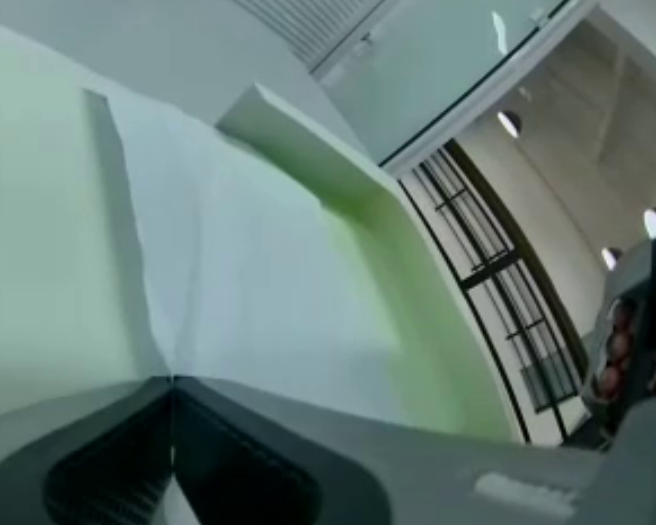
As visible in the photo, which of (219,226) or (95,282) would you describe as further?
(219,226)

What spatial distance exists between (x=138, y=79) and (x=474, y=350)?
0.34 m

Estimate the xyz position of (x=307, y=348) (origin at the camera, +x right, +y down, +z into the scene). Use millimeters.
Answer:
(-9, 45, 186)

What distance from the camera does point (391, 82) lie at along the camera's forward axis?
1.91m

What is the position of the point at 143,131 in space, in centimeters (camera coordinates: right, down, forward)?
(-9.0, -6.7, 14.6)

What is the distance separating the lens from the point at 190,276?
0.461ft

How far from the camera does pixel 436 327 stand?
0.32 m

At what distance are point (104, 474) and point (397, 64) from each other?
220.3cm

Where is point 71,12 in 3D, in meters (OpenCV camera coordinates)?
(-0.196, -0.214, 0.180)

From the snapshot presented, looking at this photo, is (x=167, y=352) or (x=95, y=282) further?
(x=167, y=352)

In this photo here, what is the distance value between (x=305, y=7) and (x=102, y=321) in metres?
1.12

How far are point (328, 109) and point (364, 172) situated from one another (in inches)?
17.58

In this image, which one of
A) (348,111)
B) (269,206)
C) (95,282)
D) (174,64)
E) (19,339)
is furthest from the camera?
(348,111)

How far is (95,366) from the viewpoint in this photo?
0.300ft

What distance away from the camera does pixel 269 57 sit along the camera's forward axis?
1.938 feet

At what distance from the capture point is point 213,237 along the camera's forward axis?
0.15 m

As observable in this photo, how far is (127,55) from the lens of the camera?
8.43 inches

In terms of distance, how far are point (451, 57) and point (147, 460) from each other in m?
2.15

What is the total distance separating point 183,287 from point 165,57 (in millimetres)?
260

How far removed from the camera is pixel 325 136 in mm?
277

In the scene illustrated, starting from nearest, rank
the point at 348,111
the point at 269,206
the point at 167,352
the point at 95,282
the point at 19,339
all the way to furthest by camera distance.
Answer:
1. the point at 19,339
2. the point at 95,282
3. the point at 167,352
4. the point at 269,206
5. the point at 348,111

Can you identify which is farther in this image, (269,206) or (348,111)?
(348,111)

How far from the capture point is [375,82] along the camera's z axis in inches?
76.33
